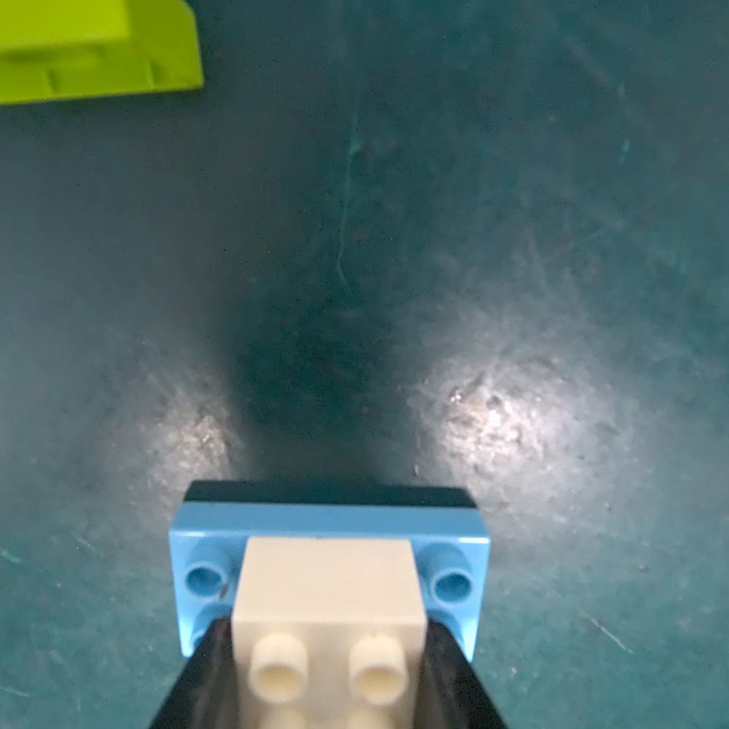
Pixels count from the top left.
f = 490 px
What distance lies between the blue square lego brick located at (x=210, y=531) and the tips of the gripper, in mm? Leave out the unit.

33

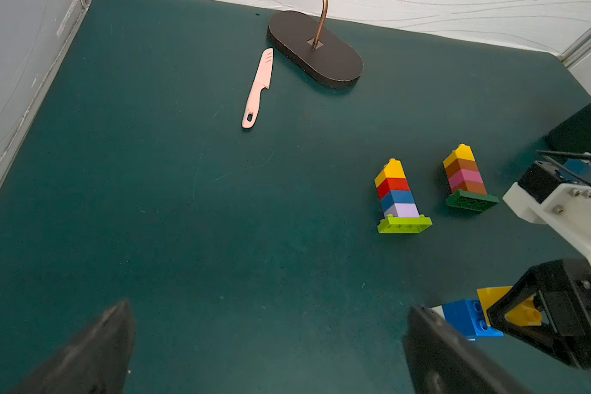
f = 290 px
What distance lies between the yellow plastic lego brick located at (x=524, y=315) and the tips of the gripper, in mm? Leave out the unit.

294

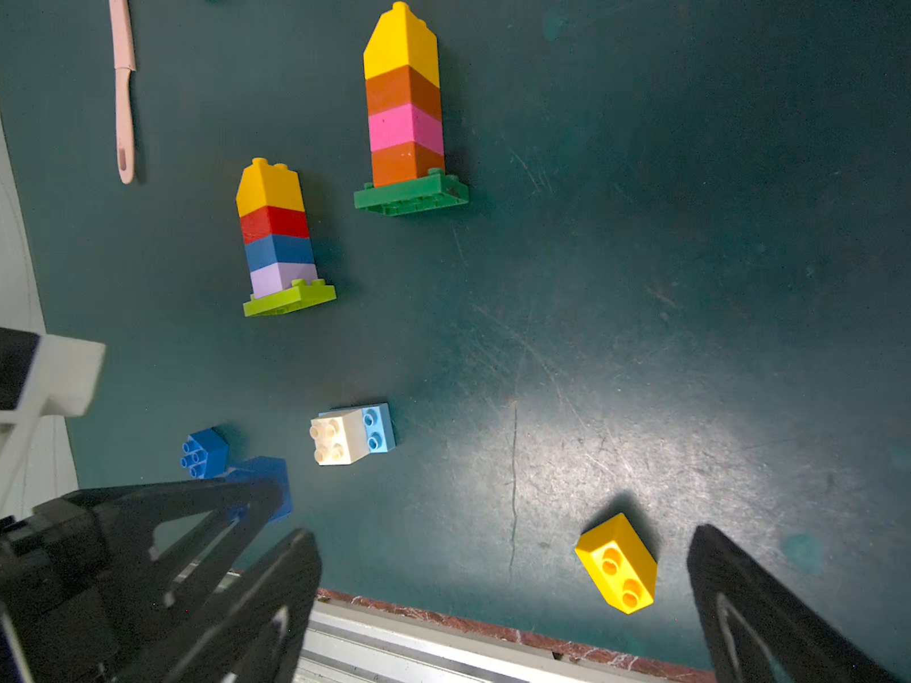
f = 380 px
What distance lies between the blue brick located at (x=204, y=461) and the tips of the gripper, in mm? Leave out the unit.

392

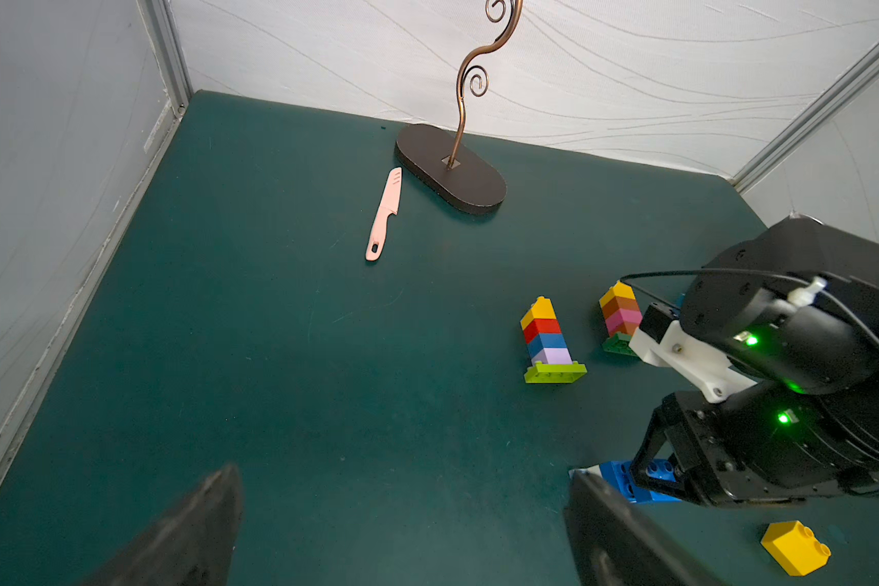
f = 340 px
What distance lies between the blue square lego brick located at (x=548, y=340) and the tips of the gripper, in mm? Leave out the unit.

359

